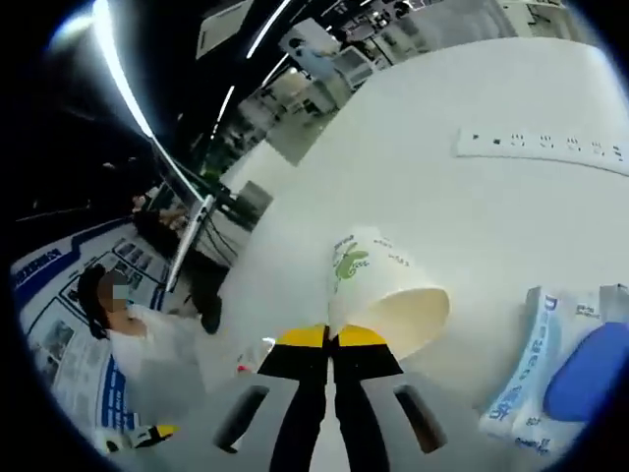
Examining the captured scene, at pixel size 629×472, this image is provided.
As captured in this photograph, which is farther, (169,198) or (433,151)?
(169,198)

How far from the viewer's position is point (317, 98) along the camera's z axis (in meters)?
3.642

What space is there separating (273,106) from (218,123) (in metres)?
1.443

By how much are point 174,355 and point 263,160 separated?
1.747 m

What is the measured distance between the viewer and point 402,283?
0.093 m

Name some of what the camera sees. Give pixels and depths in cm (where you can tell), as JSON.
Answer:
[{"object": "white table", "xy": [462, 211], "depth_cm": 17.6}, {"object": "white paper cup", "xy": [385, 295], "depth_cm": 8.9}, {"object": "white power strip", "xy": [539, 149]}]

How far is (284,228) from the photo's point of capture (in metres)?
0.420

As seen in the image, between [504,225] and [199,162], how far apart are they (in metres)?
5.381

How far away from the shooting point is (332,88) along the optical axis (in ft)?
9.419

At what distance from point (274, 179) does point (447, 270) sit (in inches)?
75.90

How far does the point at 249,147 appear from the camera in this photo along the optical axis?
472.9 cm

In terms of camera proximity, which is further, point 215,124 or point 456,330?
point 215,124

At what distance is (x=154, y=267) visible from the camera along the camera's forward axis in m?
2.796

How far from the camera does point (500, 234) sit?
0.447 ft

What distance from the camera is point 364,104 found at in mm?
536

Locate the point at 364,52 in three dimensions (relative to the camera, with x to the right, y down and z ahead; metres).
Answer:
(0.459, -2.183, 1.836)

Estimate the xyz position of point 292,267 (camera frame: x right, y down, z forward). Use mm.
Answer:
(-55, 61, 323)

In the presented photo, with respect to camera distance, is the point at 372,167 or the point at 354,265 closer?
the point at 354,265
